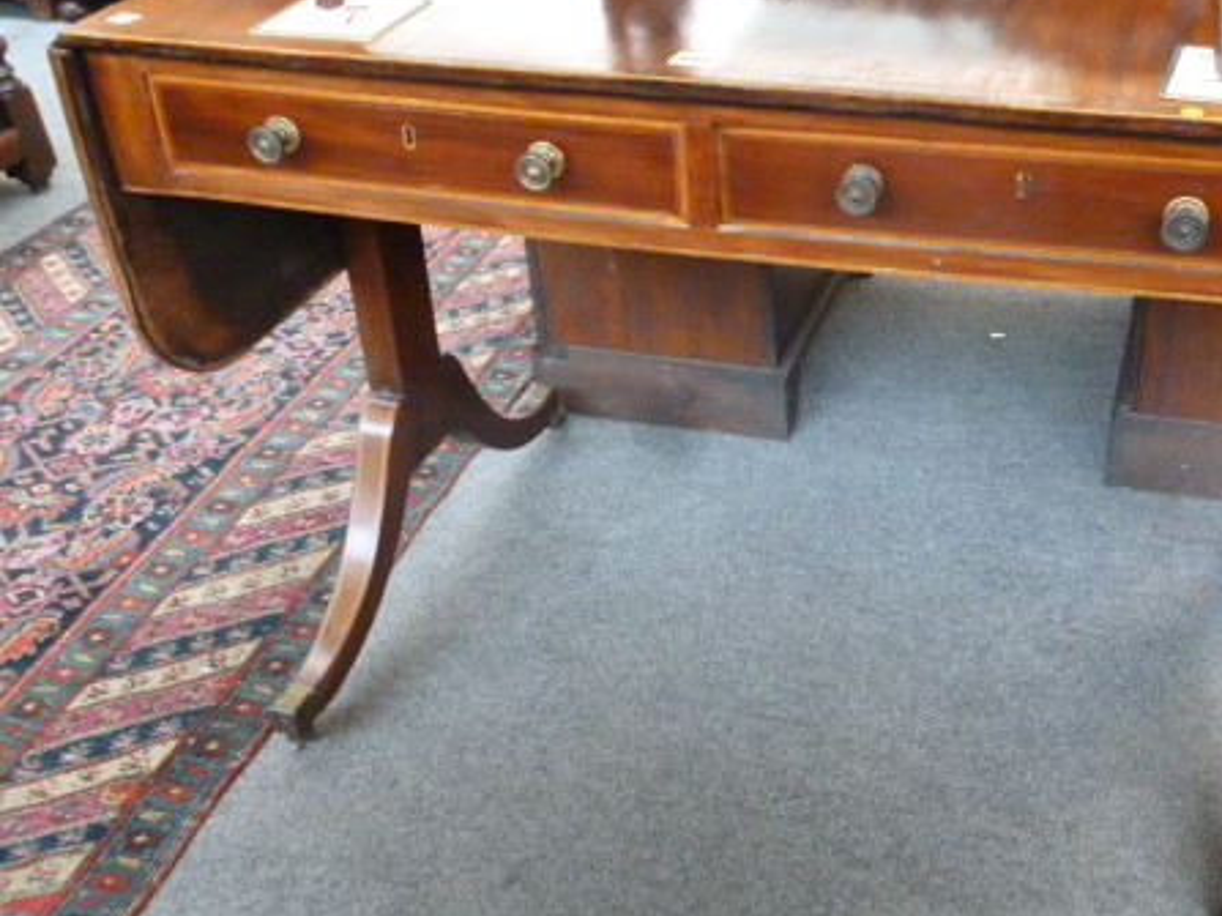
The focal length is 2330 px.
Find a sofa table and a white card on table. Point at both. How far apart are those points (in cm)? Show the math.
Sofa table: pixel (810, 143), depth: about 159.2 cm
White card on table: pixel (343, 17), depth: about 171.1 cm
Difference in the image plane: about 35.7 cm
Depth difference = 171.1 - 159.2 = 11.9 cm
Total distance = sqrt(difference in the image plane^2 + depth difference^2) = sqrt(35.7^2 + 11.9^2) = 37.6 cm
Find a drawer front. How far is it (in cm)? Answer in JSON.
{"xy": [1053, 200], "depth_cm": 156.5}
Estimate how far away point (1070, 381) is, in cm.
255.5
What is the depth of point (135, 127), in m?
1.737
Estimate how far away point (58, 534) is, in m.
2.313
